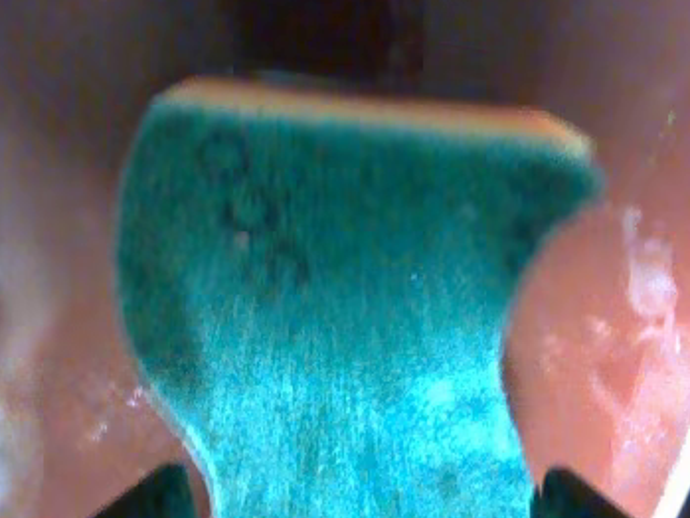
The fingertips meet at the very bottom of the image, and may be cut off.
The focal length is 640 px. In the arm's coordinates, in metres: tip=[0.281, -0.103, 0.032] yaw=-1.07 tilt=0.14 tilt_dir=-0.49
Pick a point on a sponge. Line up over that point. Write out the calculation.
Sponge: pixel (335, 214)
Where the gripper would land: (350, 462)
Gap right in the picture ≈ -0.002 m
Gap up in the picture ≈ 0.042 m
Picture right, in the arm's axes = (cos(yaw), sin(yaw)) = (cos(-1.07), sin(-1.07)) = (0.480, -0.877)
Picture up, in the arm's axes = (-sin(yaw), cos(yaw)) = (0.877, 0.480)
Move = gap right · picture right + gap up · picture up = -0.002 · (0.480, -0.877) + 0.042 · (0.877, 0.480) = (0.036, 0.022) m
Goal = tip + move = (0.281, -0.103) + (0.036, 0.022) = (0.317, -0.081) m
Length of the move = √(0.036² + 0.022²) = 0.042 m
Lined up before moving (within 0.02 m)? 0.042 ≥ 0.02, so no
